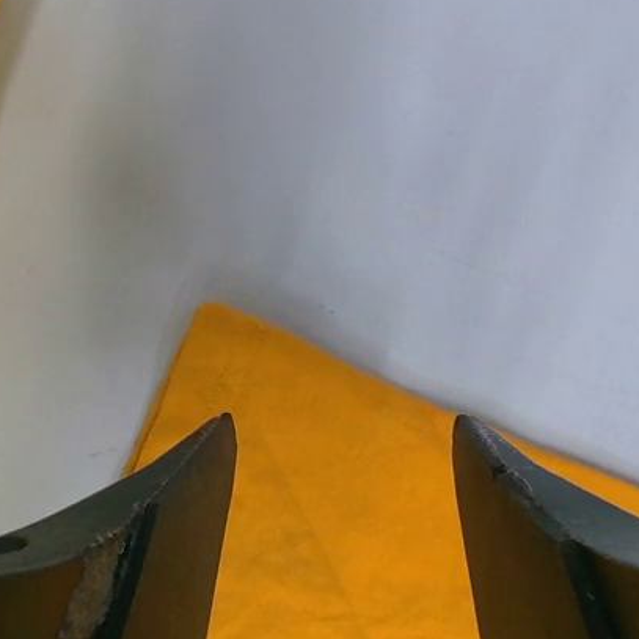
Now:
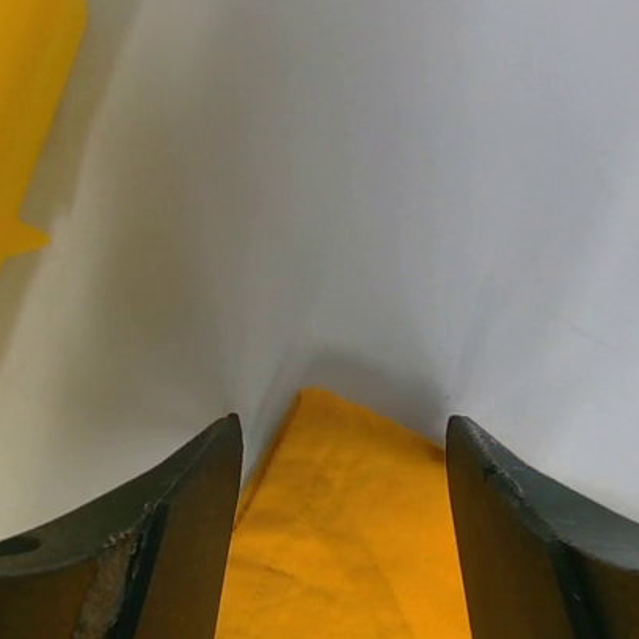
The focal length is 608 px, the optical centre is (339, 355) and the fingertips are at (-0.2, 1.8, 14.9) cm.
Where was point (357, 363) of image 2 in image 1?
[248, 279]
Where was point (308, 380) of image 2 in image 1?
[206, 295]
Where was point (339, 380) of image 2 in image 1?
[234, 295]
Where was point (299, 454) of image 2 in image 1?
[199, 362]
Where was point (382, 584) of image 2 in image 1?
[285, 489]
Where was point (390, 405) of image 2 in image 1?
[276, 314]
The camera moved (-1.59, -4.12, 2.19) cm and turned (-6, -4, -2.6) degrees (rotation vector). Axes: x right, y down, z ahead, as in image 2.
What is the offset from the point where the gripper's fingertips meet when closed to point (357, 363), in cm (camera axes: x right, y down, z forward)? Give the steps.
In image 1: (248, 279)
Lens distortion: small
Corrected for the turn = (248, 279) rotated by (6, 4, 2.6) degrees = (295, 211)
Parallax in y = 211 - 363 = -152 px
Pixels from centre = 211 - 355 = -144 px
Depth = (focal length * move down - pixels from centre * move ahead) / parallax = (608 * (-4.12) - (-144) * 2.19) / (-152) = (-2504.96 - (-315.36)) / (-152) = -2189.6 / (-152) = 14.4 cm
Right of the camera = (x - centre x) * depth / focal length = (357 - 339) * 14.4 / 608 = 0.4 cm
Down from the camera = (y - centre y) * depth / focal length = (363 - 355) * 14.4 / 608 = 0.2 cm
Offset = (right, down, depth) - fingertips = (0.4, 0.2, 14.4) - (-0.2, 1.8, 14.9) = (0.6, -1.6, -0.5) cm
Between the fingers? maybe
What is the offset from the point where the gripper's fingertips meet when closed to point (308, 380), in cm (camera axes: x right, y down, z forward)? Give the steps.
In image 1: (206, 295)
Lens distortion: small
Corrected for the turn = (206, 295) rotated by (6, 4, 2.6) degrees = (252, 226)
Parallax in y = 226 - 380 = -154 px
Pixels from centre = 226 - 355 = -129 px
Depth = (focal length * move down - pixels from centre * move ahead) / parallax = (608 * (-4.12) - (-129) * 2.19) / (-154) = (-2504.96 - (-282.51)) / (-154) = -2222.45 / (-154) = 14.4 cm
Right of the camera = (x - centre x) * depth / focal length = (308 - 339) * 14.4 / 608 = -0.7 cm
Down from the camera = (y - centre y) * depth / focal length = (380 - 355) * 14.4 / 608 = 0.6 cm
Offset = (right, down, depth) - fingertips = (-0.7, 0.6, 14.4) - (-0.2, 1.8, 14.9) = (-0.5, -1.2, -0.5) cm
Between the fingers? maybe
